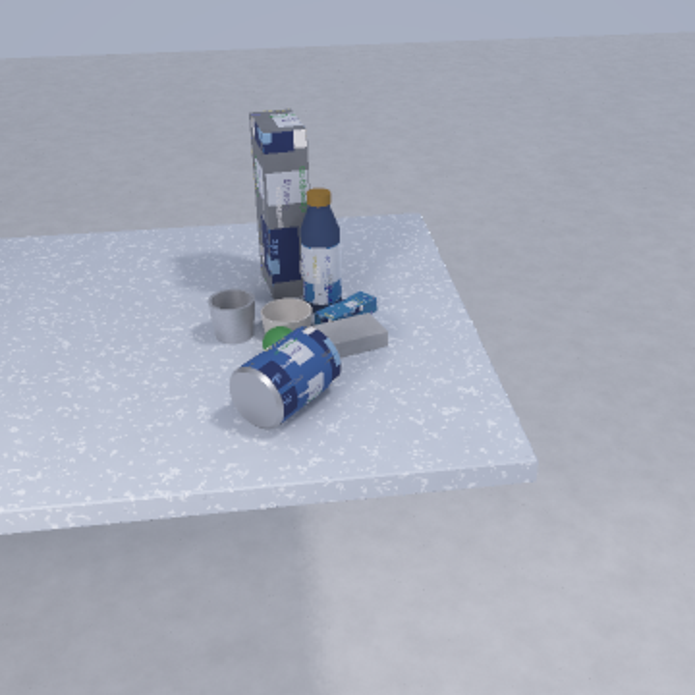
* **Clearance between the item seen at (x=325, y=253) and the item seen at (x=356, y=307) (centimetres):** 0.8
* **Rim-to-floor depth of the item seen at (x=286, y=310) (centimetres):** 2.7
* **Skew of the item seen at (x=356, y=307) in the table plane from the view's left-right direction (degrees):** 44
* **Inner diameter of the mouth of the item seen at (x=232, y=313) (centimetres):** 4.9
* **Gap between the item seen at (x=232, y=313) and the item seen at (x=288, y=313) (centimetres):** 0.7
